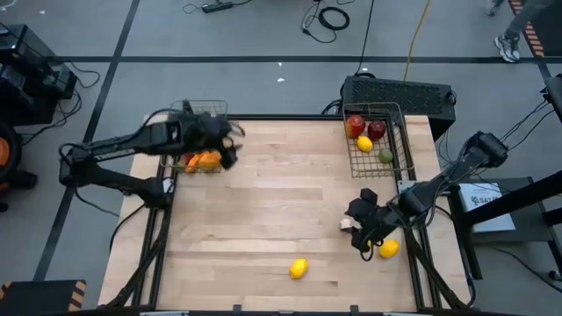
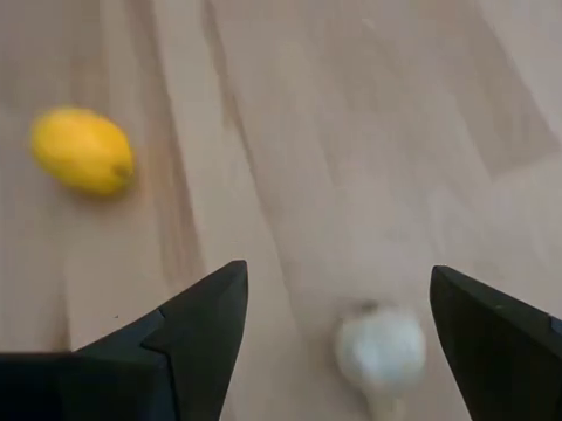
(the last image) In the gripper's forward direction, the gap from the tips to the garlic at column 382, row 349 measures 4.4 cm.
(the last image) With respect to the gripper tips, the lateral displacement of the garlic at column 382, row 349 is 2.2 cm to the right.
